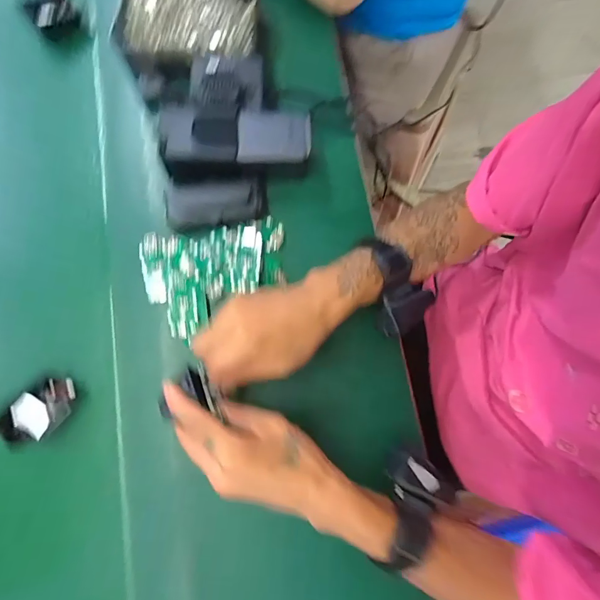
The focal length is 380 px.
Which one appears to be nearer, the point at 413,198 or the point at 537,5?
the point at 413,198

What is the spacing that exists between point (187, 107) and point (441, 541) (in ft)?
1.555

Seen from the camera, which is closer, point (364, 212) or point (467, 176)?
point (364, 212)

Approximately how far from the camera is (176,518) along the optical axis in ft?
1.317

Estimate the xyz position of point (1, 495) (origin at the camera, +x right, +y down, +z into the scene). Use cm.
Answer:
(-46.0, 30.1, 58.6)

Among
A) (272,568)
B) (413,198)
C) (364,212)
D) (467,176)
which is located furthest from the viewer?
(467,176)

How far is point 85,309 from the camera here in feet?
1.601

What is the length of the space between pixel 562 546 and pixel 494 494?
0.166 metres

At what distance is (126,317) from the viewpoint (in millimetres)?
501

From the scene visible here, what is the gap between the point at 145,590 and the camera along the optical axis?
0.345 meters

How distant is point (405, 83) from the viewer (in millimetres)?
638

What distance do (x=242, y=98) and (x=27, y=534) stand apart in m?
0.708

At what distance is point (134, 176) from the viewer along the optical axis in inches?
18.89

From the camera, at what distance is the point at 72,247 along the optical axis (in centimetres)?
47.6

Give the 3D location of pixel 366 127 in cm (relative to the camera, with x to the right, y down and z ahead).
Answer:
(8.2, -21.2, 46.6)

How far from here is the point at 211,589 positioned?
360mm

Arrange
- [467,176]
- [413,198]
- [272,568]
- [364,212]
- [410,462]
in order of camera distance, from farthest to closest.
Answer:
[467,176] > [413,198] > [364,212] > [272,568] > [410,462]

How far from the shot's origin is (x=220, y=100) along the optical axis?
15.87 inches

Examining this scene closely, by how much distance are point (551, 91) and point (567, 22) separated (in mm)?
242

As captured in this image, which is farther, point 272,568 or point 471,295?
point 471,295

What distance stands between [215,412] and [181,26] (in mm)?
442

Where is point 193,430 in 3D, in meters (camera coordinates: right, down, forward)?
(-0.082, 0.101, 0.294)

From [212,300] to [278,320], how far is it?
0.373 feet
